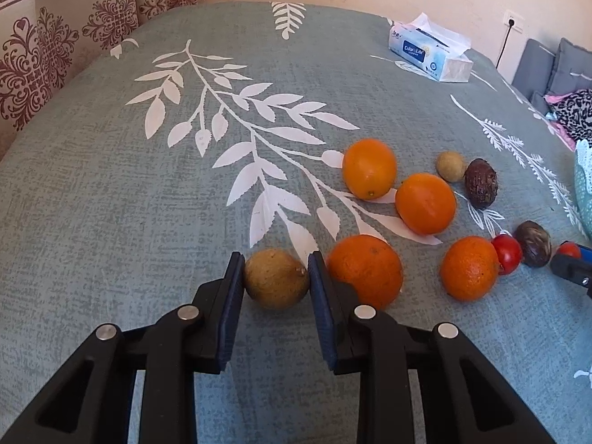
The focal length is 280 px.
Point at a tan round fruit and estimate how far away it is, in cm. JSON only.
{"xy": [275, 278], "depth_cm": 10.5}
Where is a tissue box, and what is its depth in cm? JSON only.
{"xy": [425, 49], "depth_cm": 33.3}
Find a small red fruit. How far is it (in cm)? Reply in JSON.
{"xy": [508, 248], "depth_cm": 13.3}
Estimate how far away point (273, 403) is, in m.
0.09
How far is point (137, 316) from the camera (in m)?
0.11
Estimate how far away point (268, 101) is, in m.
0.25
